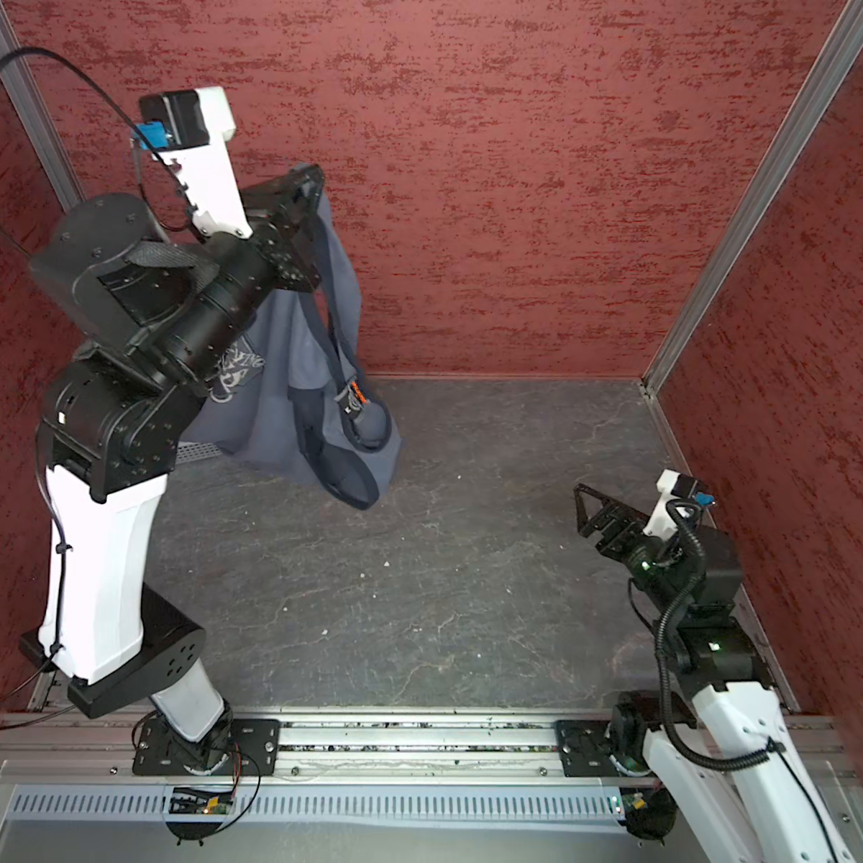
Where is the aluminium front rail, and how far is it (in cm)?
(15, 749), 75.5 cm
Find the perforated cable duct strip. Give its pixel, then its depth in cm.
(27, 804), 70.8 cm
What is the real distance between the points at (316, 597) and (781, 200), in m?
1.052
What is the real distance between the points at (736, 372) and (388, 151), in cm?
77.0
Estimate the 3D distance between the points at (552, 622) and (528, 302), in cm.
63.6
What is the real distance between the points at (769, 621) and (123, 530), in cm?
105.7
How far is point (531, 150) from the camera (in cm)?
86.6
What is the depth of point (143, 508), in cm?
36.3
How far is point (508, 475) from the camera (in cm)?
108.3
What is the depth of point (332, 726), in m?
0.786
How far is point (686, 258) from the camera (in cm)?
103.5
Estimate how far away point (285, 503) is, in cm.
102.4
